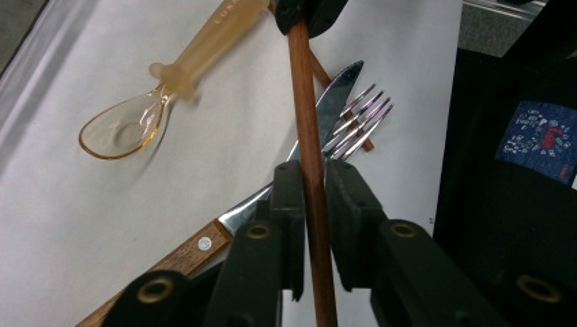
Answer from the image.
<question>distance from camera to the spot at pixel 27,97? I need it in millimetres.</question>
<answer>156 millimetres</answer>
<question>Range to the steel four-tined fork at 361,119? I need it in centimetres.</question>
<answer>16.7 centimetres</answer>
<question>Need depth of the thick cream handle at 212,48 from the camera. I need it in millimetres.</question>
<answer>161 millimetres</answer>
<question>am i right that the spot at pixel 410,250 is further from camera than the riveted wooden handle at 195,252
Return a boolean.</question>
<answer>False</answer>
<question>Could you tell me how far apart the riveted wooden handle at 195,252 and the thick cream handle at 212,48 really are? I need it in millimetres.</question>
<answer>107 millimetres</answer>
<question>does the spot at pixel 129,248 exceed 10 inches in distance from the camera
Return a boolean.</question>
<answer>False</answer>
